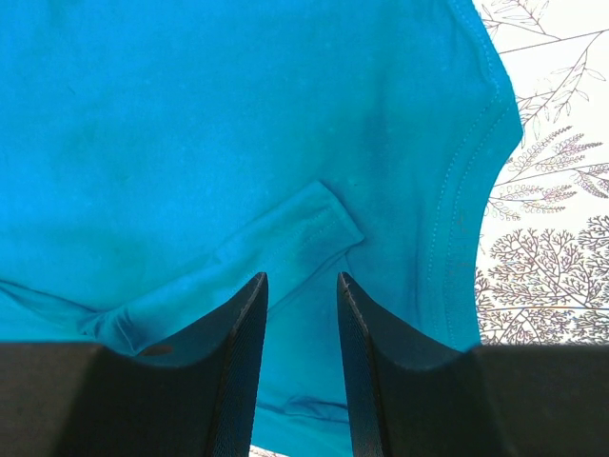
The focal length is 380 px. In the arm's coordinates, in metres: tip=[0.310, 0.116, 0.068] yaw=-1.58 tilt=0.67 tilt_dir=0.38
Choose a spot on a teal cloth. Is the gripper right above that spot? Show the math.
Teal cloth: pixel (195, 147)
Going straight down, the gripper lands at: (330, 245)
Error right in the picture ≈ -0.077 m
Error up in the picture ≈ 0.049 m
Picture right, in the arm's axes = (cos(yaw), sin(yaw)) = (cos(-1.58), sin(-1.58)) = (-0.009, -1.000)
Picture up, in the arm's axes = (-sin(yaw), cos(yaw)) = (1.000, -0.009)
Move = error right × picture right + error up × picture up = -0.077 × (-0.009, -1.000) + 0.049 × (1.000, -0.009) = (0.050, 0.077) m
New position = tip + move = (0.310, 0.116) + (0.050, 0.077) = (0.360, 0.193) m
Length of the move = √(0.050² + 0.077²) = 0.092 m
Lined up (within 0.02 m)? 0.092 ≥ 0.02, so no
